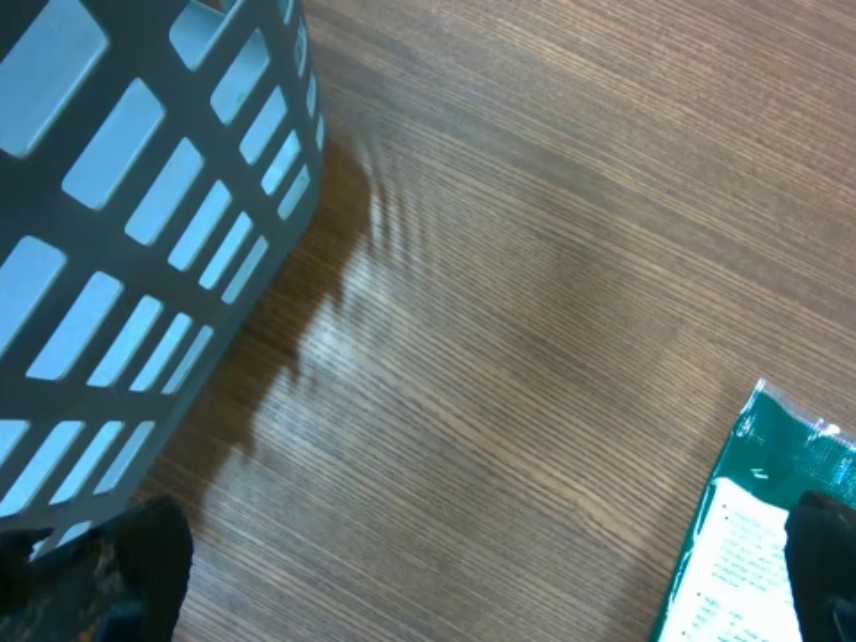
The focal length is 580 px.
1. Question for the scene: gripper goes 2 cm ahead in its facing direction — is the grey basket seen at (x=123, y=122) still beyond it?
yep
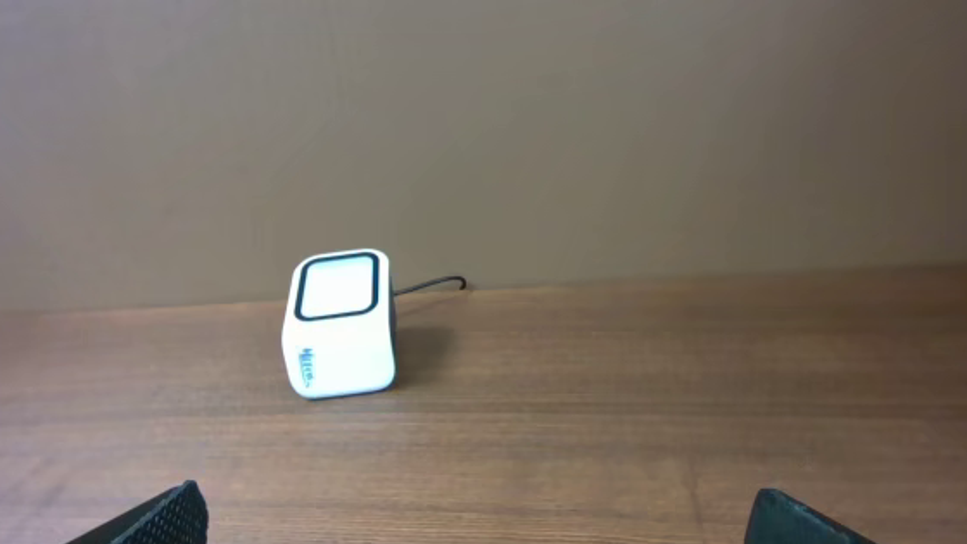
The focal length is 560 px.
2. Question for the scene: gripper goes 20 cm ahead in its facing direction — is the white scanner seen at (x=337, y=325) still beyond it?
yep
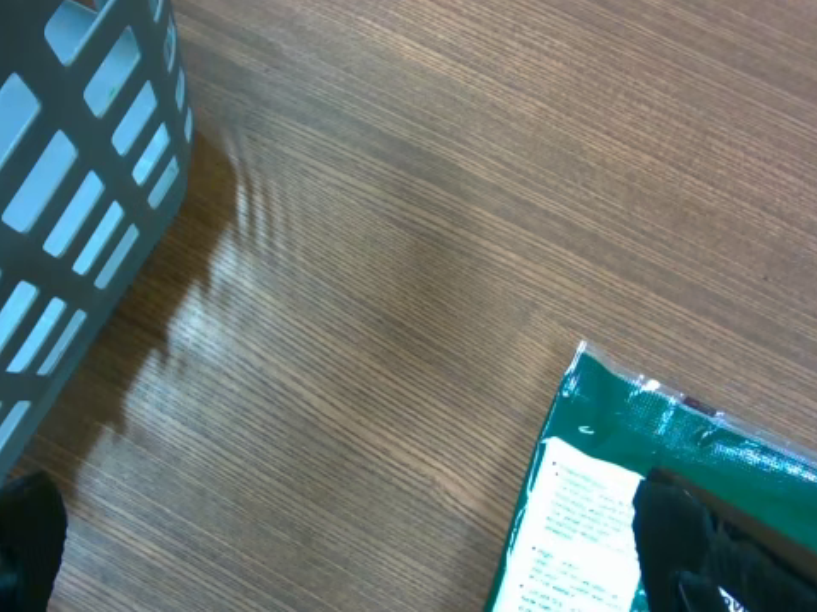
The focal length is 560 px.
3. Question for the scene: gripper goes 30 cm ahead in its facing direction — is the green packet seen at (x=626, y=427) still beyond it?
nope
